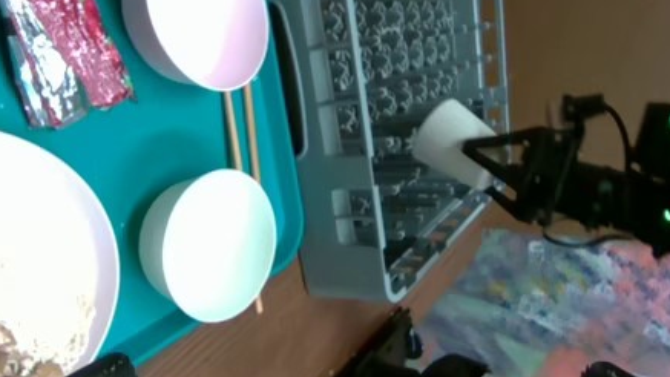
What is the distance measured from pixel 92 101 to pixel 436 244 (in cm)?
44.5

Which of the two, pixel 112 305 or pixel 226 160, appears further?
pixel 226 160

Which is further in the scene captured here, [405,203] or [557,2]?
[557,2]

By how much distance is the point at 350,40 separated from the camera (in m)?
0.45

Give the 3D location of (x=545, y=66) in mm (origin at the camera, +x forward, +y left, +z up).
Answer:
(918, -394, 228)

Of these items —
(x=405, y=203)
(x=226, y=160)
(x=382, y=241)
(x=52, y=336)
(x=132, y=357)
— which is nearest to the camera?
(x=52, y=336)

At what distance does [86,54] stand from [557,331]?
1.05 meters

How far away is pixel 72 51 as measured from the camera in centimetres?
30.8

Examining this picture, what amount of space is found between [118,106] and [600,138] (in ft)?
2.74

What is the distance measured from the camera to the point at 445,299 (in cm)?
118.8

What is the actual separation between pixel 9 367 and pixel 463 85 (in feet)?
2.46

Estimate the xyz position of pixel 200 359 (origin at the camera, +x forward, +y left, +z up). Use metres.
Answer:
(0.442, 0.119, -0.152)

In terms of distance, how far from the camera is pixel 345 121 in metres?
0.48

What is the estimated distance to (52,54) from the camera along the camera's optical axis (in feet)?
0.99

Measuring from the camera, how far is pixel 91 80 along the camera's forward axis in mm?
319

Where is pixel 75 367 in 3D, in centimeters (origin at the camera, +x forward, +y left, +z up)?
(33.2, 17.0, -11.8)

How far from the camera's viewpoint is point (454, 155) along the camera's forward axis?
517 mm

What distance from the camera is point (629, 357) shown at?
0.97m

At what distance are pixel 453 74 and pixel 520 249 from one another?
444 mm

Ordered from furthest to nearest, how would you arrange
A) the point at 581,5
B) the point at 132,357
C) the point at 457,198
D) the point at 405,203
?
the point at 581,5
the point at 457,198
the point at 405,203
the point at 132,357

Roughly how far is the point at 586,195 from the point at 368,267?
222mm

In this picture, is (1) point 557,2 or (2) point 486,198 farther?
(1) point 557,2

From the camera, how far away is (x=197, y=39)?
410 mm
